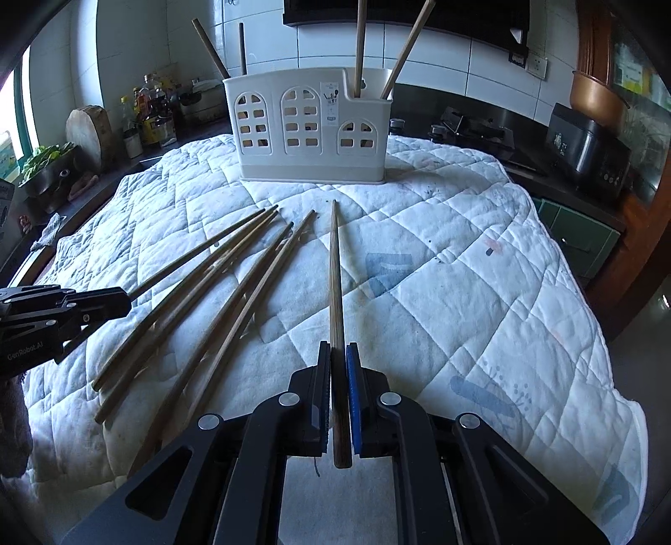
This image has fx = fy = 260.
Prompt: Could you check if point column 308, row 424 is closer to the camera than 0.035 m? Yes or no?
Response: no

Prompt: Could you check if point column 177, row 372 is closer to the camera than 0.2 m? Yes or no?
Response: yes

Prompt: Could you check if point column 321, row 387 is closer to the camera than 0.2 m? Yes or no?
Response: yes

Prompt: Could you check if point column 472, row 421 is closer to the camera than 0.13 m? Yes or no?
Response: yes

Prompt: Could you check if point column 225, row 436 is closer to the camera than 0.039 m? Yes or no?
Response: no

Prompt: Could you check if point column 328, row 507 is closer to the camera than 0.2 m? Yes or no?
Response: yes

